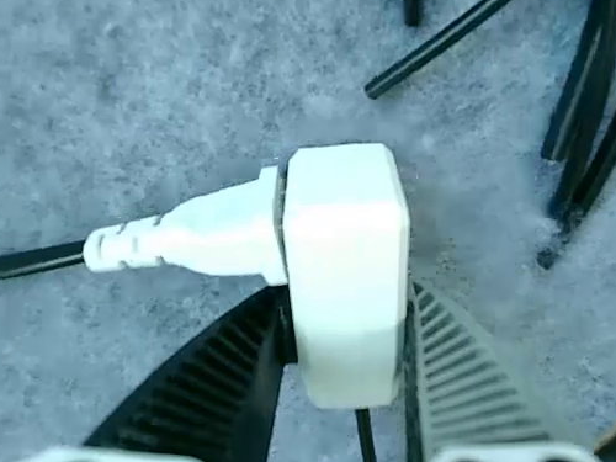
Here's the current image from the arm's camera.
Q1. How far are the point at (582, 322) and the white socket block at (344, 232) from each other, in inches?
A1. about 3.0 inches

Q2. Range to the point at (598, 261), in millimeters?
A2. about 127 millimeters

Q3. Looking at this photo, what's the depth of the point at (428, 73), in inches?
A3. about 4.2 inches

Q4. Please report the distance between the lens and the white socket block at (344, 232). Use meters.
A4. about 0.098 meters

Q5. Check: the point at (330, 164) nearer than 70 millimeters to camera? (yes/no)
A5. no

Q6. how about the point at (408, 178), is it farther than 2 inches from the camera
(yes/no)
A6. yes

